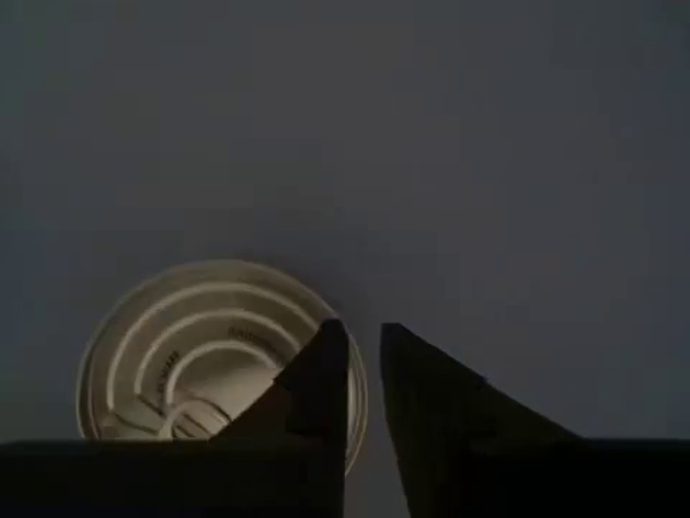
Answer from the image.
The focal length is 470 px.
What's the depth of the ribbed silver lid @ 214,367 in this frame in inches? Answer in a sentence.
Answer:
The distance from the camera to the ribbed silver lid @ 214,367 is 5.4 inches.
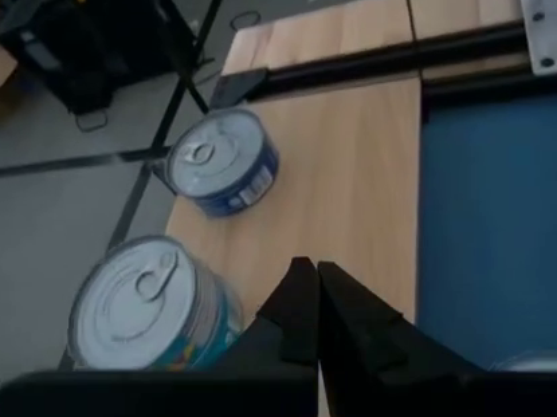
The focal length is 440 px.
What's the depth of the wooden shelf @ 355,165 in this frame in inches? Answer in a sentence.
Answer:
The distance from the camera to the wooden shelf @ 355,165 is 12.2 inches.
